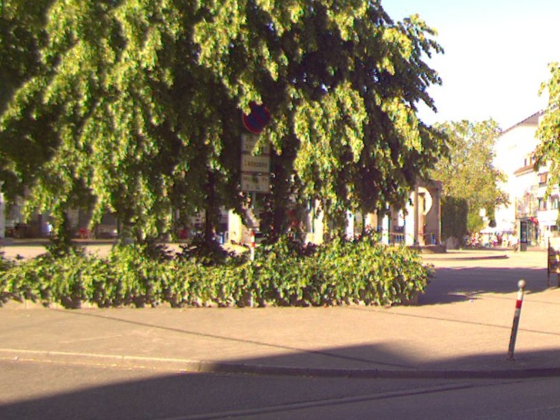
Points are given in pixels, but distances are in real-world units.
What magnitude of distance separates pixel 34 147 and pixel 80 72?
1.65 metres

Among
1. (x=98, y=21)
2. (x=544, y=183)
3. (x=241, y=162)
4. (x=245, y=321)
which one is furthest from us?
(x=544, y=183)

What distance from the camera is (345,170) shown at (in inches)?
572

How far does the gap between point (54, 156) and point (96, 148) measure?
2.65ft

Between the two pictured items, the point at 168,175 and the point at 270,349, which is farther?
the point at 168,175

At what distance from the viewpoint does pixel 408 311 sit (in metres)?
12.9

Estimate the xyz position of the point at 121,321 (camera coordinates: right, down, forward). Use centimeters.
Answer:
(-224, 159, 1209)

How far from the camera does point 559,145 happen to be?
57.6 feet

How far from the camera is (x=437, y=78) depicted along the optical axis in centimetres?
1515

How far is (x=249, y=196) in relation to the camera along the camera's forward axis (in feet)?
51.1

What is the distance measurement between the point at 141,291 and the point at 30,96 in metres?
3.68

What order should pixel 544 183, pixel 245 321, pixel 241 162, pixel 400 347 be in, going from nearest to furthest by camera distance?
1. pixel 400 347
2. pixel 245 321
3. pixel 241 162
4. pixel 544 183

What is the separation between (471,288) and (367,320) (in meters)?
5.35

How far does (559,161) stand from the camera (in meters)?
16.5

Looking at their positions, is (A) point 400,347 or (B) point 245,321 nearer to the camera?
(A) point 400,347

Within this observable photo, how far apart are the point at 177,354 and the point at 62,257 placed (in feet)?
19.5

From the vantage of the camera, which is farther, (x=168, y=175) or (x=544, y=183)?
(x=544, y=183)

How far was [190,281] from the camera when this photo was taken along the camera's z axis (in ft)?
48.0

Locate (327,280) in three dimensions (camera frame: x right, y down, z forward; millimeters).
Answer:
(940, 1301, 14754)

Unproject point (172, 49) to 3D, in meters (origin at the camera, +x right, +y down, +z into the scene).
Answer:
(-1.78, -2.70, 14.21)

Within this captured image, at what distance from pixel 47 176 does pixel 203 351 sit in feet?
18.3

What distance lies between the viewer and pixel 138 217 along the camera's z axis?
46.8 feet

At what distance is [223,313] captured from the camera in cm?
1306
